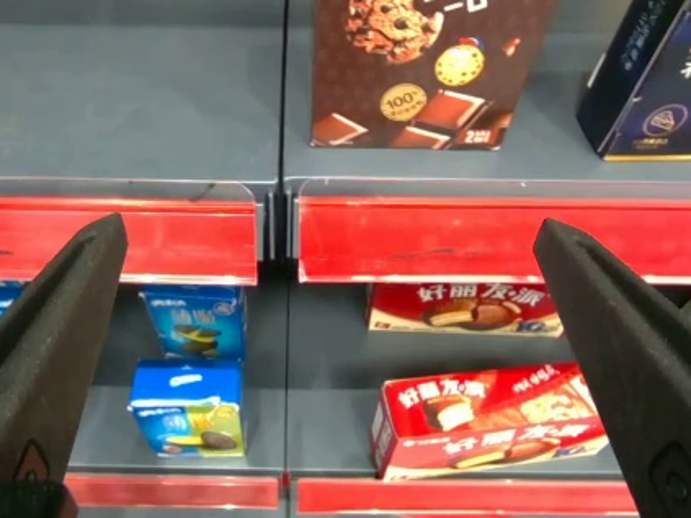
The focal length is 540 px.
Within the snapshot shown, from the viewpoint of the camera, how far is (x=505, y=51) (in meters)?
0.222

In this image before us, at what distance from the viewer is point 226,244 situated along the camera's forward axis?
0.241 m

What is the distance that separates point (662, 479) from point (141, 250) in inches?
8.34

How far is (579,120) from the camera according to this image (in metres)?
0.281

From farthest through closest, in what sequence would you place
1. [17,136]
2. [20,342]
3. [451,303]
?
1. [451,303]
2. [17,136]
3. [20,342]

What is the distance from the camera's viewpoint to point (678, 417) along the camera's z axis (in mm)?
83

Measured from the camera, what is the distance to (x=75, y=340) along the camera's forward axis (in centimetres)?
9.1

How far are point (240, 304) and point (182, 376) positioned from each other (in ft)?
0.305

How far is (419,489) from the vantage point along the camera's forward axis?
22.09 inches

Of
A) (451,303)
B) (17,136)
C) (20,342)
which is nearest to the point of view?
(20,342)

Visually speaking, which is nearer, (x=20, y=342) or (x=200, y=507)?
(x=20, y=342)

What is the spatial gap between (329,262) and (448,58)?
0.101 m

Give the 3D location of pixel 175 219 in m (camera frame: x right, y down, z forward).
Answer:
(-0.076, -0.018, 0.233)

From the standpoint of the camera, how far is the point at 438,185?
246 mm

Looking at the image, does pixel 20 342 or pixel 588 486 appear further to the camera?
pixel 588 486

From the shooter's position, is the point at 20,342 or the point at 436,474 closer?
the point at 20,342

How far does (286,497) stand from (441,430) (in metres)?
0.191

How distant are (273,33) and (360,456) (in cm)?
42.7

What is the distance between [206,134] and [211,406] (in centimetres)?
28.2

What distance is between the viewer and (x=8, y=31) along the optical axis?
301 millimetres

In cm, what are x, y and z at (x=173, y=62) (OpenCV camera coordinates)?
(-9.7, -11.0, 29.0)

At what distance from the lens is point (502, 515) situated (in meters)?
0.580

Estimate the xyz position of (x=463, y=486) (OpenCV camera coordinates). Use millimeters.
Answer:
(119, 233, 564)
